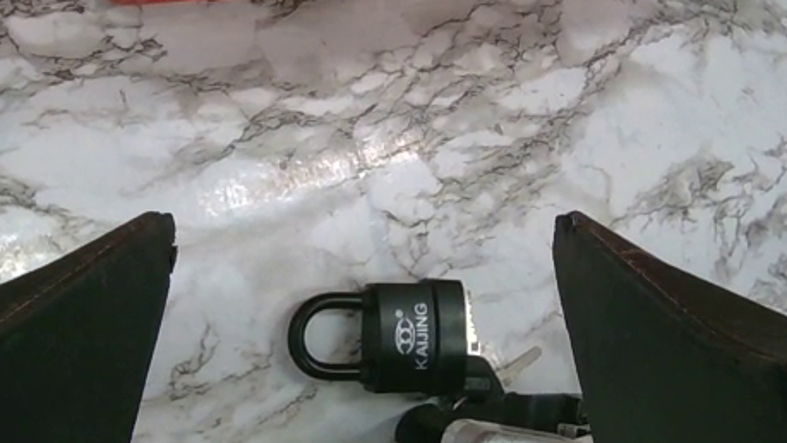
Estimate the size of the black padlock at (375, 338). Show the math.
True span ≈ 8.9 cm
Opposite edges: (288, 338), (468, 338)
Apparent span = 468 - 288 = 180 px
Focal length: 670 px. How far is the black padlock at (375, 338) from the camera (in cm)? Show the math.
Distance = focal length × true span / apparent span = 670 × 8.9 / 180 = 33.1 cm
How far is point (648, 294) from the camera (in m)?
0.095
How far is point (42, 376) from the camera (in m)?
0.094
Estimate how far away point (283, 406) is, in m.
0.318
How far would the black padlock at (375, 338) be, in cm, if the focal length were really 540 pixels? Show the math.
Distance = focal length × true span / apparent span = 540 × 8.9 / 180 = 26.7 cm
